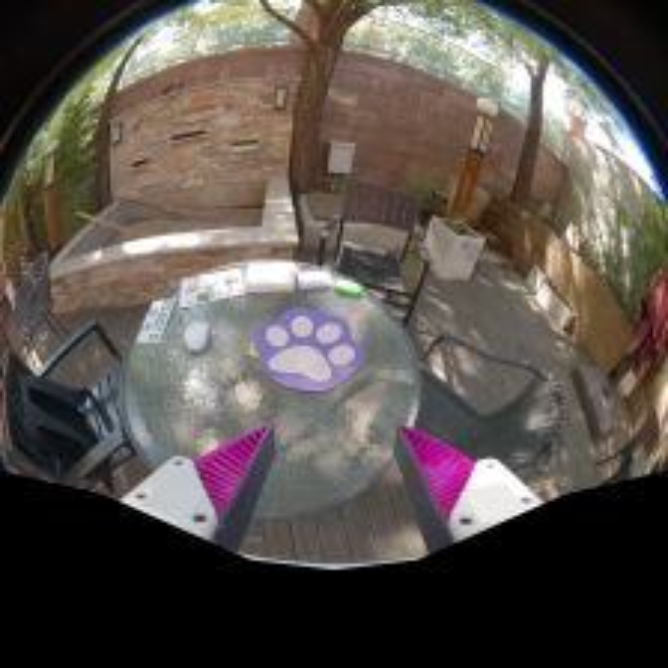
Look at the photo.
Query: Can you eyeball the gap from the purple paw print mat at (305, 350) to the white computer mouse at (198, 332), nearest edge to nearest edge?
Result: 11.7 centimetres
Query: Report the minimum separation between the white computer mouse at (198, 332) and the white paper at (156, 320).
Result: 9.4 centimetres
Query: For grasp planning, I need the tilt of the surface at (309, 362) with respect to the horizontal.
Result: 0 deg
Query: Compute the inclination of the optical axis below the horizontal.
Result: 45 deg
